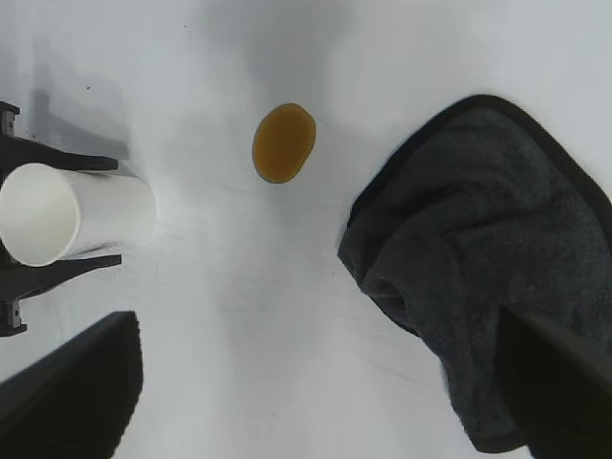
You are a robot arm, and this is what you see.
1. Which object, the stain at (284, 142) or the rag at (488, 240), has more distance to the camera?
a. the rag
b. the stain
b. the stain
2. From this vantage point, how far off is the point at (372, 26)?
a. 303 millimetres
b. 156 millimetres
a. 303 millimetres
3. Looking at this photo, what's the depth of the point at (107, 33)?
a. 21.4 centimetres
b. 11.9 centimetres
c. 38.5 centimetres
c. 38.5 centimetres
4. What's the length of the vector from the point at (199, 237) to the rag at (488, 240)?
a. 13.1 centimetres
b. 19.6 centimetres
b. 19.6 centimetres
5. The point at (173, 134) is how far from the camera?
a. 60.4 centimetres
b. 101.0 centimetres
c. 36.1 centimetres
c. 36.1 centimetres
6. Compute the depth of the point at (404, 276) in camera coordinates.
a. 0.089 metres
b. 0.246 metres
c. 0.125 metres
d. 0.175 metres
b. 0.246 metres
